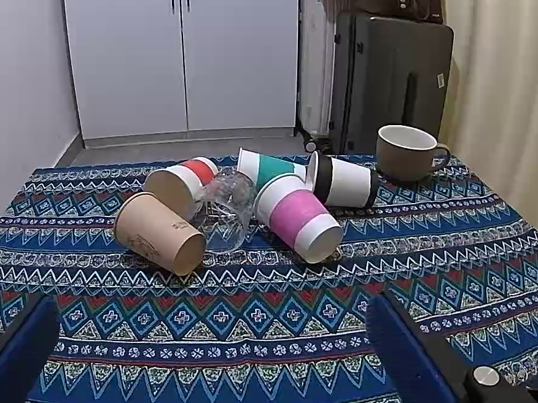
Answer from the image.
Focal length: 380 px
**If this image had been mistakenly mirrored left-to-right, on which side of the brown cup @ (x=147, y=227) would the mug @ (x=406, y=155) appear, left or right?
(A) left
(B) right**
A

**With col = 1 - int(2 * x / width), which index would the brown cup @ (x=147, y=227) get, column 1 or column 0?
(A) column 1
(B) column 0**
A

